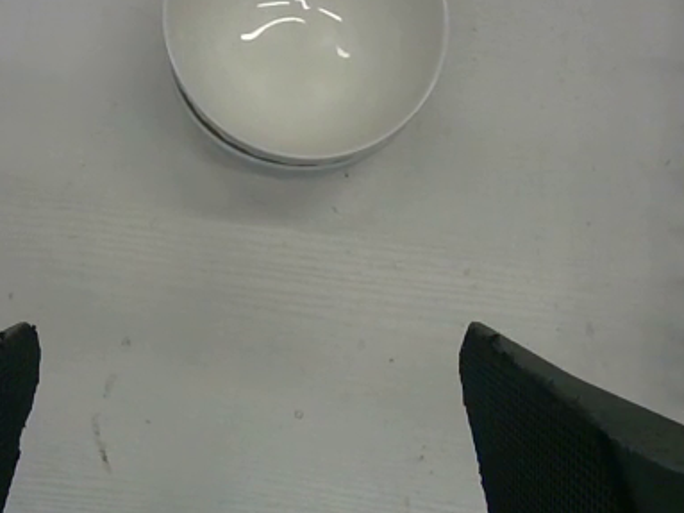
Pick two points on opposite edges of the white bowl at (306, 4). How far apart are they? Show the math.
Physical size ≈ 11.7 cm
Edges: (165, 22), (447, 22)
Apparent size = 447 − 165 = 282 px
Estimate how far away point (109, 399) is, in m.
0.337
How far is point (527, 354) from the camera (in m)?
0.125
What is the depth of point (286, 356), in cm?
34.7
